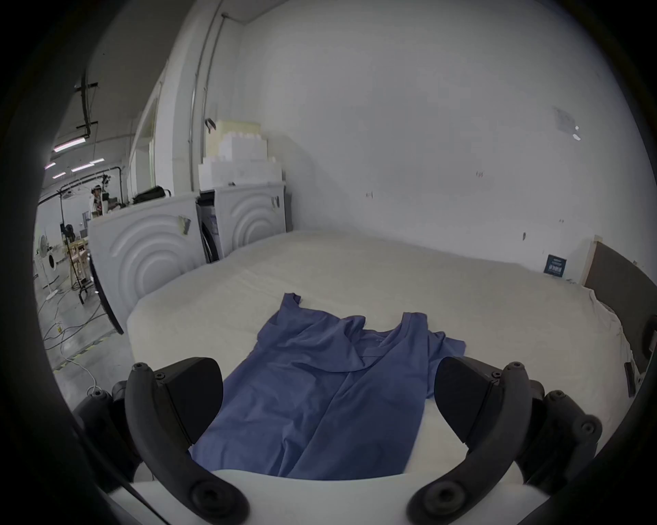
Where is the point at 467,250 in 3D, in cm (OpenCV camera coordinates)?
(77.4, -7.4, 91.0)

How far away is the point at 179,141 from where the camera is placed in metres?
1.11

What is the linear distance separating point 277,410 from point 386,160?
3.899 feet

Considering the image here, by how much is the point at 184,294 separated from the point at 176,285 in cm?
11.2

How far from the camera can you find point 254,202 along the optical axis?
1064 millimetres

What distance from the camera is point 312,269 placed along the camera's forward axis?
2.322 feet

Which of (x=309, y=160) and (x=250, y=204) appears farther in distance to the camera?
(x=309, y=160)

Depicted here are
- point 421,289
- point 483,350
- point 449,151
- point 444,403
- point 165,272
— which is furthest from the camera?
point 449,151

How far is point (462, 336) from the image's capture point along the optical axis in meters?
0.37

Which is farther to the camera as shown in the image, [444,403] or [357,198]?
[357,198]

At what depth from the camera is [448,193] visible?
87.3 cm

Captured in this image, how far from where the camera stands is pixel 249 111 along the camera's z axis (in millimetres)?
1335

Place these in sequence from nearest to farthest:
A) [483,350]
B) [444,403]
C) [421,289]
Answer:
[444,403] → [483,350] → [421,289]

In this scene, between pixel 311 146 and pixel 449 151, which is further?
pixel 311 146

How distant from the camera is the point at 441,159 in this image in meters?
0.83

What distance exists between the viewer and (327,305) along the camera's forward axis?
0.51m

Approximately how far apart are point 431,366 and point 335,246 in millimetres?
708

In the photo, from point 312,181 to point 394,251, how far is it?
784 mm

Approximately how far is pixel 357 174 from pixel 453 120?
0.67 metres

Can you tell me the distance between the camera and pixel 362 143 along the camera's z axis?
3.350ft

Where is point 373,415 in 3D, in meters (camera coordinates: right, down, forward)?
(0.070, 0.238, 0.238)

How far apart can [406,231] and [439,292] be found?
60.7 cm

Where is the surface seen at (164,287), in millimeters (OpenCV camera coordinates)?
(-645, 96, 578)
